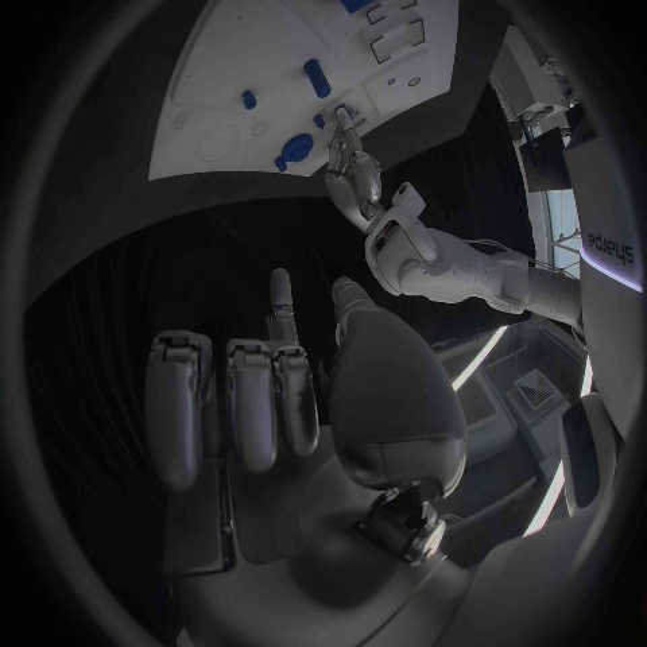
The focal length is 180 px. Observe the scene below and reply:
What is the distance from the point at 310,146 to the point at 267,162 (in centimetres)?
8.5

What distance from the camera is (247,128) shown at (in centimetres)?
18.1

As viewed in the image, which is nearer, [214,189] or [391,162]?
[214,189]

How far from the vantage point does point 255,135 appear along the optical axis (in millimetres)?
202

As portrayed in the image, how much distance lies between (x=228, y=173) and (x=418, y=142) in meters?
0.582

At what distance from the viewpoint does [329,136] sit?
29.1 centimetres

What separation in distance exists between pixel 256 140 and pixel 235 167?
5.9 cm

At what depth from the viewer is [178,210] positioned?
0.256m

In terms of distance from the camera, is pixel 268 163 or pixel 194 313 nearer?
pixel 268 163

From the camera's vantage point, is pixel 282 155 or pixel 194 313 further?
pixel 194 313

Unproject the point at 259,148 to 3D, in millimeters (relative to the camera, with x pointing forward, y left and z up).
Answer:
(235, 99, 229)

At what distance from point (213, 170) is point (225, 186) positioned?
0.240ft

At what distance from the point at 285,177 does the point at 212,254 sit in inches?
17.70

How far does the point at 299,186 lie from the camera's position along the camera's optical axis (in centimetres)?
48.1

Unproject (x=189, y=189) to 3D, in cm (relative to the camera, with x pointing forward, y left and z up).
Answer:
(22.6, 22.0, 18.0)

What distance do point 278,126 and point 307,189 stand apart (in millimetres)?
341

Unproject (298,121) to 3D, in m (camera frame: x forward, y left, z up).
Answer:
(0.217, 0.033, 0.253)

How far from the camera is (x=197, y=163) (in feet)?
0.605

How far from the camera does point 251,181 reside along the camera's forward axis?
322 millimetres

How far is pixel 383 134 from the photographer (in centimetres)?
34.3

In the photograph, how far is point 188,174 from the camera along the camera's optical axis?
0.195 m
